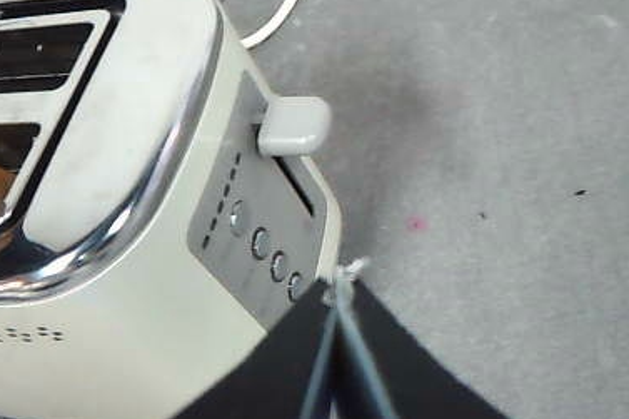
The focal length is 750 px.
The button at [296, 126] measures 1 inch across.
